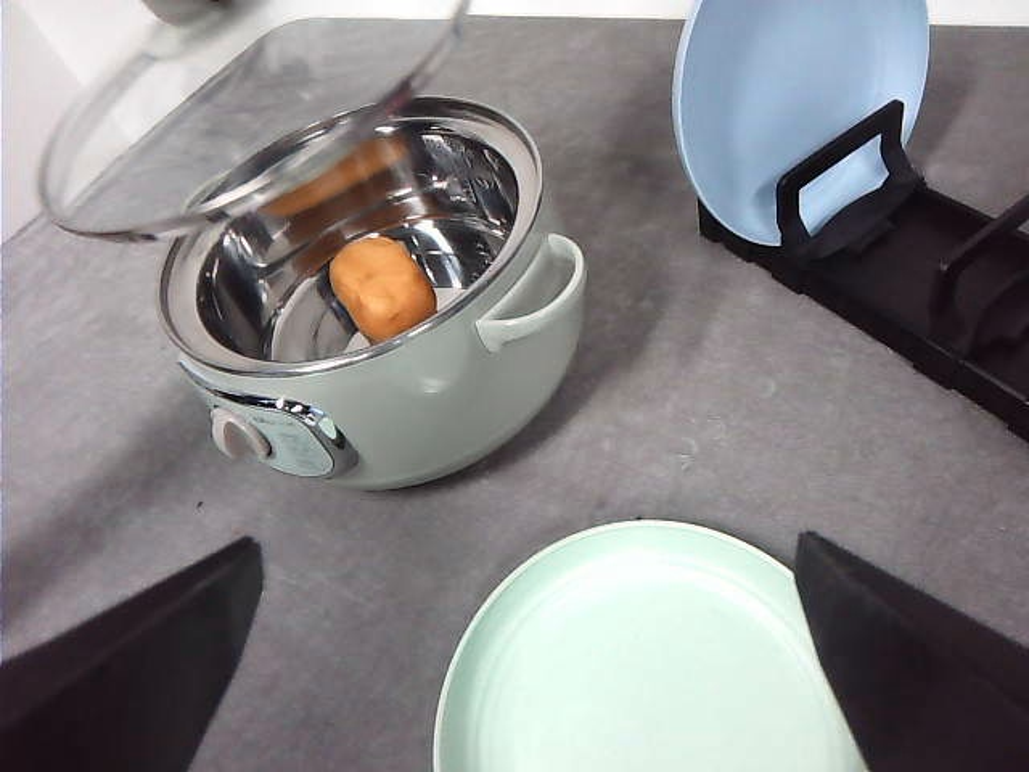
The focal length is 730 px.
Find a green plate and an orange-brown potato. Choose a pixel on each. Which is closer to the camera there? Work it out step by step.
Green plate: at (645, 647), depth ~ 36.4 cm
Orange-brown potato: at (388, 296), depth ~ 44.3 cm
Comparison: 36.4 < 44.3
Closer to the camera: green plate
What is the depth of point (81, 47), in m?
1.27
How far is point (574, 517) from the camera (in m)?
0.43
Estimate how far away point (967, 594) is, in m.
0.35
